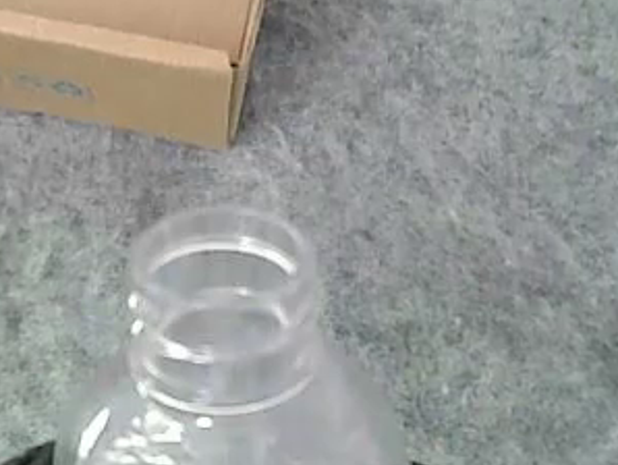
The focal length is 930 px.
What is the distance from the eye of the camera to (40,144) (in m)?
0.250

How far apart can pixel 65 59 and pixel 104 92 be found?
0.019 m

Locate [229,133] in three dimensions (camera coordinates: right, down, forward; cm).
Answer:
(-2.1, -2.6, 24.7)

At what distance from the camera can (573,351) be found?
0.838ft

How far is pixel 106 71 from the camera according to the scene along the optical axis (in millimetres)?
213

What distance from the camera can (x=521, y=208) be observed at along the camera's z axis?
26.2 cm

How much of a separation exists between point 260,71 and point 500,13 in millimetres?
70

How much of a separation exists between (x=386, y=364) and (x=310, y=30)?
0.095 meters

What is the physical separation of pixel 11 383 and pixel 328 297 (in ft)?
0.283

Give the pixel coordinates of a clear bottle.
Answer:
[235,459]

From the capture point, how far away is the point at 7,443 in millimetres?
231

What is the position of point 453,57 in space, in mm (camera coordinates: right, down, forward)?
(39, -48, 270)

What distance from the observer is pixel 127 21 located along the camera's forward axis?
0.264 m

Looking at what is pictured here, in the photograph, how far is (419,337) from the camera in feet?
0.820

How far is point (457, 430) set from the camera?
246 mm
